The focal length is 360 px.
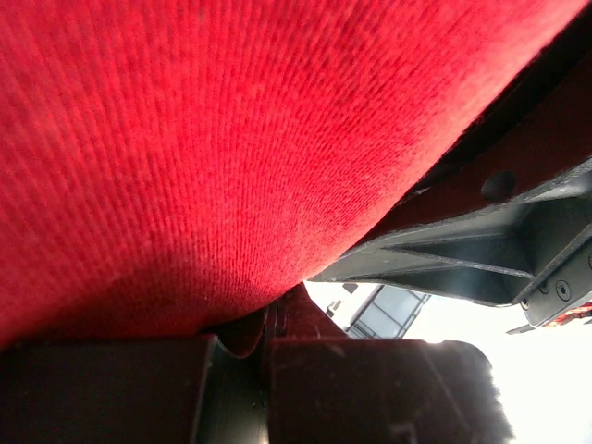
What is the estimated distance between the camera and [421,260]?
133mm

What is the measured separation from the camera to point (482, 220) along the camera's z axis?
0.118 m

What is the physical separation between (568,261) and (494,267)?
21mm

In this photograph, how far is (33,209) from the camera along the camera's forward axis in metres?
0.046

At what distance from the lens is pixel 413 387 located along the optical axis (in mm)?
32

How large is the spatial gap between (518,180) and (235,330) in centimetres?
7.3

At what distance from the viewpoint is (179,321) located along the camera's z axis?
83 millimetres

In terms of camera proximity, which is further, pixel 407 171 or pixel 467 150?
pixel 467 150

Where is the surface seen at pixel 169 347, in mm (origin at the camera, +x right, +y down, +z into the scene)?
(-12, 12, 35)

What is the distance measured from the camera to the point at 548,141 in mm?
77

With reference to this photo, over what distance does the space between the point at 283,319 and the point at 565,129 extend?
0.243 feet

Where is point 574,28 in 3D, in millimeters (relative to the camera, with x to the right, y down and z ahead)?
(54, -39, 70)

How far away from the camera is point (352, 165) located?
6.4 cm

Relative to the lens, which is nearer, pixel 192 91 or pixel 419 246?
pixel 192 91

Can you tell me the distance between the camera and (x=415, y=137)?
6.4 cm

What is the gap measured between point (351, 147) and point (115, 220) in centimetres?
3.9

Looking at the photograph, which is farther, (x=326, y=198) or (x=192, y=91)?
(x=326, y=198)

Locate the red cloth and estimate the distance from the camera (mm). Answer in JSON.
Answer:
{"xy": [230, 139], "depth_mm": 54}
